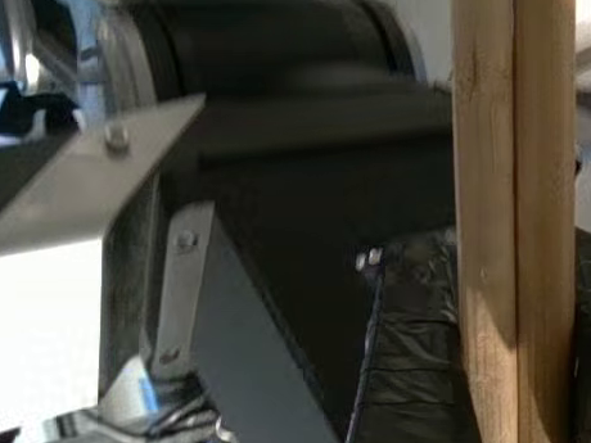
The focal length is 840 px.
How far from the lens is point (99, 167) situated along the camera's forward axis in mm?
361

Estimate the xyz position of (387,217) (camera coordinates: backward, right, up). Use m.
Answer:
(-0.382, 0.042, 0.001)

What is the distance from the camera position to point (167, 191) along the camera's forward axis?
14.34 inches

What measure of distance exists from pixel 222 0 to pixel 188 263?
0.530 feet

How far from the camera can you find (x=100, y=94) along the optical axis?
1.506ft

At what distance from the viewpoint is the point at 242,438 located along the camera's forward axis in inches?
16.00

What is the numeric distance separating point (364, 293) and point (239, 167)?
8.0 cm

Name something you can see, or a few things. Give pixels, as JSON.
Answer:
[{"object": "chopsticks", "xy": [514, 258]}]

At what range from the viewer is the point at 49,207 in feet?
1.126

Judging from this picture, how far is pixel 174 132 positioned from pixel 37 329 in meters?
0.102

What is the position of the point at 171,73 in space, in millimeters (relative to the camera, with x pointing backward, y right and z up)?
(-429, -59, 71)

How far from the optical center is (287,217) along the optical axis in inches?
14.54

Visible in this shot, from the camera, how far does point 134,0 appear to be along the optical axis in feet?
1.503

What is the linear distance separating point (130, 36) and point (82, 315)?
146 mm

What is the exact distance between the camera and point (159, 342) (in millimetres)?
430
